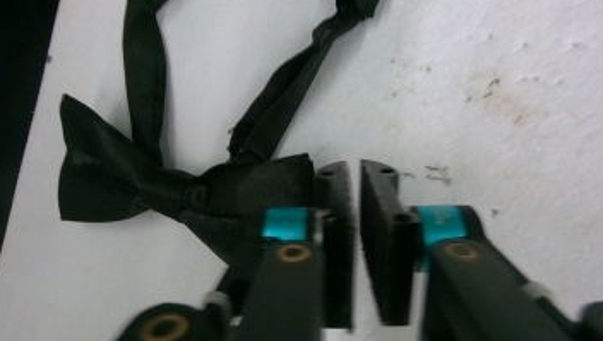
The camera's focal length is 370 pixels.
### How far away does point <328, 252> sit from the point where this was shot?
Approx. 75 mm

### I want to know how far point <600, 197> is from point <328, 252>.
Approx. 93 mm

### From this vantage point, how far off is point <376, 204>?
Approx. 81 mm

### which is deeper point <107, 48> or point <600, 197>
Point <107, 48>

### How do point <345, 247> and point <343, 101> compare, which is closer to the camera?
Point <345, 247>

